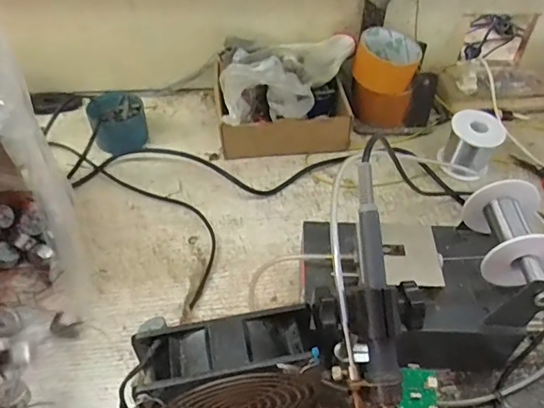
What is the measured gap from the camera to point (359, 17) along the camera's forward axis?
627 mm

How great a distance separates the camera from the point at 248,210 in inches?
21.58

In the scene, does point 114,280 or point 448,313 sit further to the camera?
point 114,280

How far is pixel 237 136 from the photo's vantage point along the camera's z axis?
22.69 inches

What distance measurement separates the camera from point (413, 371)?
1.146 feet

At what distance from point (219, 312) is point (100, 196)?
203mm

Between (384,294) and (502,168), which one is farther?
(502,168)

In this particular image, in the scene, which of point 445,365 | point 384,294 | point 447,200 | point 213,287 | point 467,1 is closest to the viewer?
point 384,294

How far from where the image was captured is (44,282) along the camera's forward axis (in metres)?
0.477

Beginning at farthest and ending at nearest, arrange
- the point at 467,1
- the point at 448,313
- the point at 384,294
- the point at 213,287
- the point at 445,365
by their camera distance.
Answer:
the point at 467,1
the point at 213,287
the point at 445,365
the point at 448,313
the point at 384,294

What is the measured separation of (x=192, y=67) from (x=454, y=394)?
1.656 ft

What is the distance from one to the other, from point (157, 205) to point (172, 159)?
0.071 meters

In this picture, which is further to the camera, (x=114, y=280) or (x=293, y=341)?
(x=114, y=280)

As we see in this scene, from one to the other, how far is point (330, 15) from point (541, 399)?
0.493 metres

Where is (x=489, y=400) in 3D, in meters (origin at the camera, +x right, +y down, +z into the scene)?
(0.183, 0.166, 0.400)

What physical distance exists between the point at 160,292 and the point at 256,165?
20.4cm

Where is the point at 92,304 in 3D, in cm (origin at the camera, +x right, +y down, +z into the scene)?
(-16.6, 9.4, 46.4)

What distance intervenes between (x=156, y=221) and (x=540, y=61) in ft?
2.188

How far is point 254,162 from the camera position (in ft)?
1.987

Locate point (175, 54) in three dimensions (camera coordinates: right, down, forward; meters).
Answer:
(-0.127, -0.198, 0.653)

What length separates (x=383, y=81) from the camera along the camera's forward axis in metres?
0.611

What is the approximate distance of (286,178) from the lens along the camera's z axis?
23.17 inches

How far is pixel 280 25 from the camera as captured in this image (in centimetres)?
62.5
